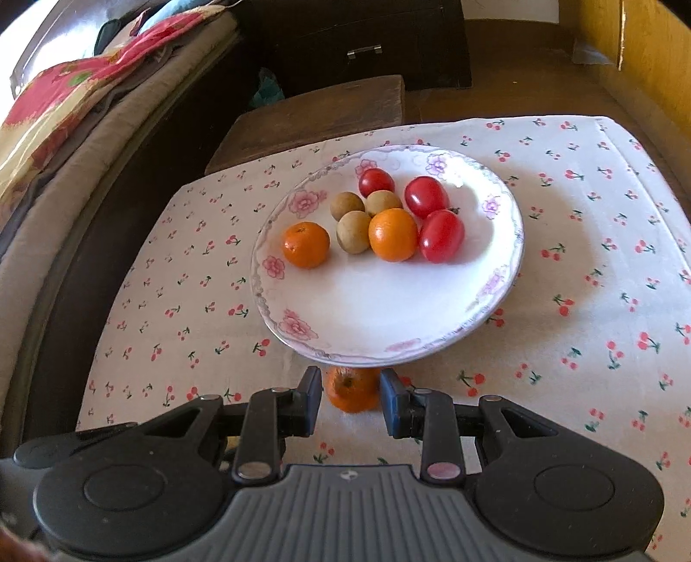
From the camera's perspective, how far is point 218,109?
562 mm

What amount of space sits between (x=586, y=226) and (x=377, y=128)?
240 mm

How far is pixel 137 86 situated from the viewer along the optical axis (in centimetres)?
36.7

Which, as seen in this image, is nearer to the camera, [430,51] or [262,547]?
[262,547]

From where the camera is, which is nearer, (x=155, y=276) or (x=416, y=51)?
(x=155, y=276)

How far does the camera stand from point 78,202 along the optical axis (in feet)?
0.975

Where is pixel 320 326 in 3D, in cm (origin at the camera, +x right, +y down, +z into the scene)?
(-1.8, 1.7, 20.9)

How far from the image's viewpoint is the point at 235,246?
298mm

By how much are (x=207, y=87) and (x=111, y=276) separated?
448 mm

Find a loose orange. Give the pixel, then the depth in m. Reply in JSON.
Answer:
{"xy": [353, 387], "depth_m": 0.171}

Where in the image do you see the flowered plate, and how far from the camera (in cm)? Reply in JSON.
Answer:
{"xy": [488, 311], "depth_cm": 15.1}

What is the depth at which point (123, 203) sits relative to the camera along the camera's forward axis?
36.6 centimetres

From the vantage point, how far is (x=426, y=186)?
213 millimetres

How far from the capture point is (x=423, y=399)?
9.7cm

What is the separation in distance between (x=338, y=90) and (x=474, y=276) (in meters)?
0.368

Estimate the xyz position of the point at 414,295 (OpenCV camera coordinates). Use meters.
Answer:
(0.043, -0.004, 0.206)

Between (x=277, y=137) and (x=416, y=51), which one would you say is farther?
(x=416, y=51)

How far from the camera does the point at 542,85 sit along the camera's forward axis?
0.666 metres

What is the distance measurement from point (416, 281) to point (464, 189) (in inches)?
3.23
